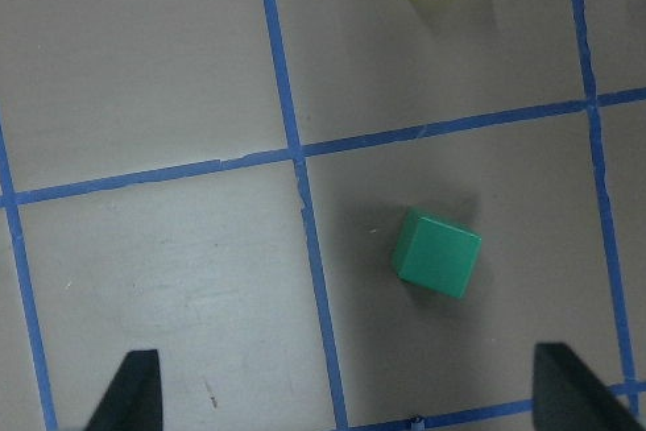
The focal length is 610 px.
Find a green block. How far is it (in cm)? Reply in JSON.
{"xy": [437, 253], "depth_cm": 44.7}
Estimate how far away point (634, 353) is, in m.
0.502
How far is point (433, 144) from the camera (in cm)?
49.6
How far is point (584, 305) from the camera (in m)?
0.501
